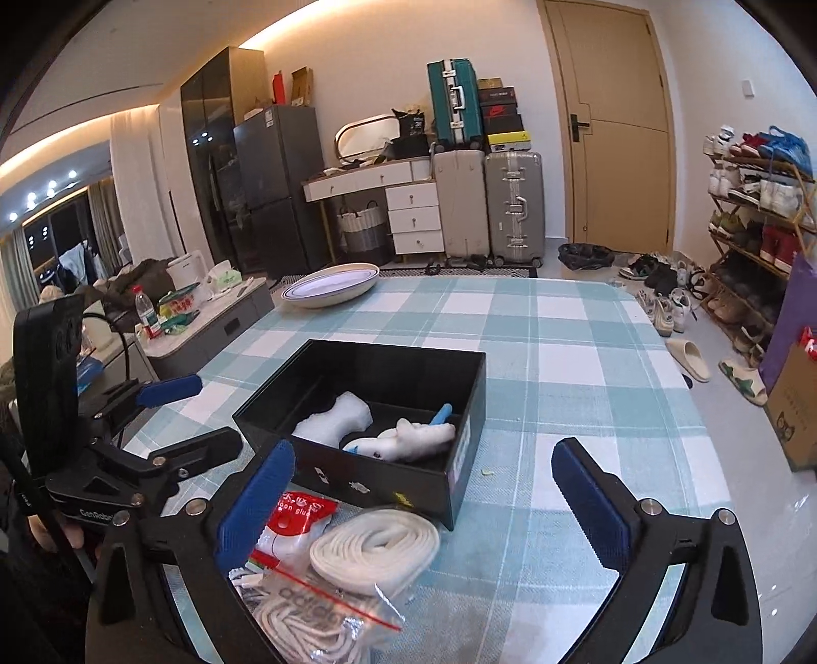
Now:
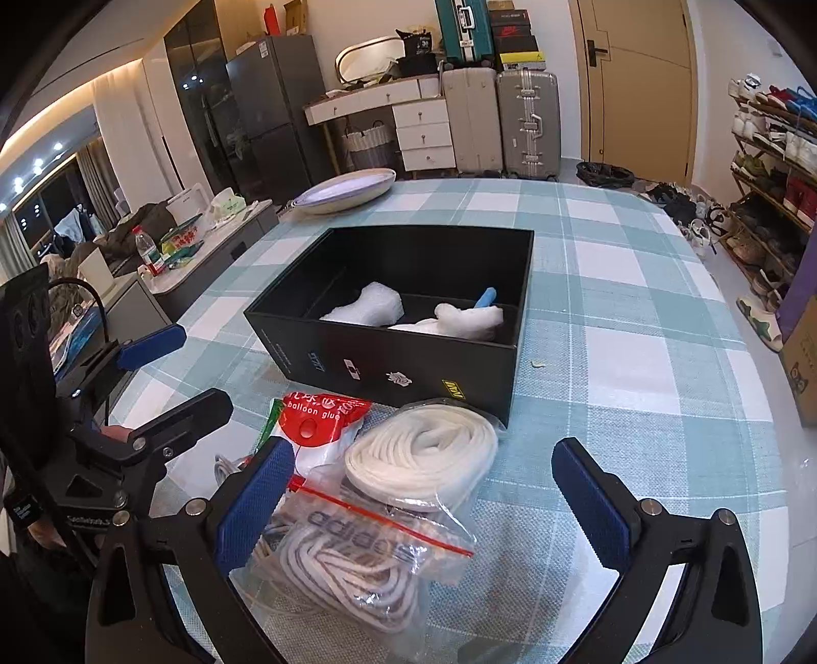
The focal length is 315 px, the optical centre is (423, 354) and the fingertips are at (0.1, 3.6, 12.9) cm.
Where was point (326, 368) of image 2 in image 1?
[300, 472]
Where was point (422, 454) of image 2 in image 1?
[371, 552]
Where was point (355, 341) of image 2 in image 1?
[324, 456]
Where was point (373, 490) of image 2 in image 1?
[330, 576]
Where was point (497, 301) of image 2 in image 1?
[451, 417]
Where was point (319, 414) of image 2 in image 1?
[293, 510]
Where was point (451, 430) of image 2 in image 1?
[399, 532]
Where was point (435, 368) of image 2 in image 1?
[388, 484]
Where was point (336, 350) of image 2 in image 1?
[309, 460]
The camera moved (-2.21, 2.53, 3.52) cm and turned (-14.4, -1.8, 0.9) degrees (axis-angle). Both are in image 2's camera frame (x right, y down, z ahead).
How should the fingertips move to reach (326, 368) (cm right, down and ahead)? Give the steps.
Same point in image 1: (300, 472)
Lens distortion: too large to triangulate
Estimated depth ≈ 20.3 cm
Right of the camera ≈ -6.5 cm
Down from the camera ≈ 1.0 cm
From the fingertips = (right, down, depth) - fingertips = (-6.5, 1.0, 20.3) - (0.1, 3.6, 12.9) = (-6.6, -2.6, 7.4) cm
Between the fingers? no
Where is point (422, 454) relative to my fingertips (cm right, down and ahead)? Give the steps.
Same point in image 1: (371, 552)
Lens distortion: too large to triangulate
Estimated depth ≈ 13.3 cm
Right of the camera ≈ -0.1 cm
Down from the camera ≈ 4.4 cm
From the fingertips = (right, down, depth) - fingertips = (-0.1, 4.4, 13.3) - (0.1, 3.6, 12.9) = (-0.2, 0.8, 0.4) cm
Between the fingers? yes
